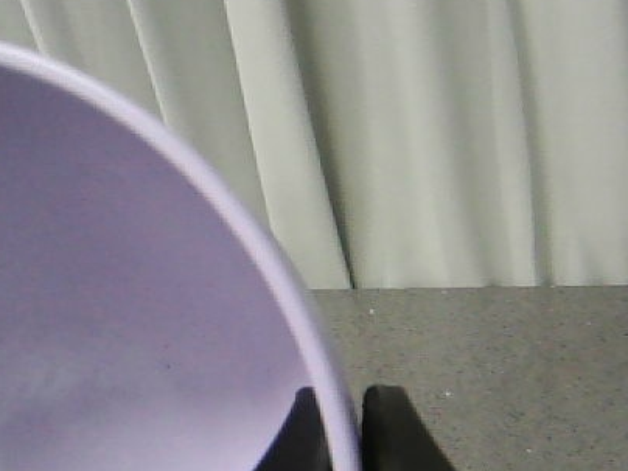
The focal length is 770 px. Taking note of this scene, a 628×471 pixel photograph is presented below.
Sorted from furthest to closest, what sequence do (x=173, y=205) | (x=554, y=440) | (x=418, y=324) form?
(x=418, y=324) > (x=554, y=440) > (x=173, y=205)

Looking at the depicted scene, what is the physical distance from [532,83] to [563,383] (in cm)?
31.1

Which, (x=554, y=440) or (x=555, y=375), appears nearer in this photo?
(x=554, y=440)

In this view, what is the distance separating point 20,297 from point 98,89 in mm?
62

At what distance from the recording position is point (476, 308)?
89.7 centimetres

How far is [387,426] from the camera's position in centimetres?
10.1

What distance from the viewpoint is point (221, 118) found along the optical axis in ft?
3.047

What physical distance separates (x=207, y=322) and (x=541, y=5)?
0.695m

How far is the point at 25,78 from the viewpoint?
12.2 centimetres

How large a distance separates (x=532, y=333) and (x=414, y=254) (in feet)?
0.598

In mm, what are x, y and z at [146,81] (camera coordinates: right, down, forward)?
(-199, -183, 938)

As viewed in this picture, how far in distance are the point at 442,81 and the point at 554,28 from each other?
0.124 meters

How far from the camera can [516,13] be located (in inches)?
30.47

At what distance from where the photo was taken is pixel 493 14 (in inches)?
30.78

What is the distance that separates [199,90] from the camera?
2.988 ft

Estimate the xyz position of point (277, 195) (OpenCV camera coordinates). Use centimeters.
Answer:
(-4.5, -4.9, 94.3)

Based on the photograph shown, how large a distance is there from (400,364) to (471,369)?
8.0 centimetres

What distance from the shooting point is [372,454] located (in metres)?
0.095

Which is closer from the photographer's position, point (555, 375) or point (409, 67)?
point (555, 375)

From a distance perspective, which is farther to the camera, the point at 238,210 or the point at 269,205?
the point at 269,205

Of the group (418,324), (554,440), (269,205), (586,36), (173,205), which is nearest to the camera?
(173,205)

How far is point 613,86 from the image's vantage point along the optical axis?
0.759 meters

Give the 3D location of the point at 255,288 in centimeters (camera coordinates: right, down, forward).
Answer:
(-1.0, 0.9, 13.7)
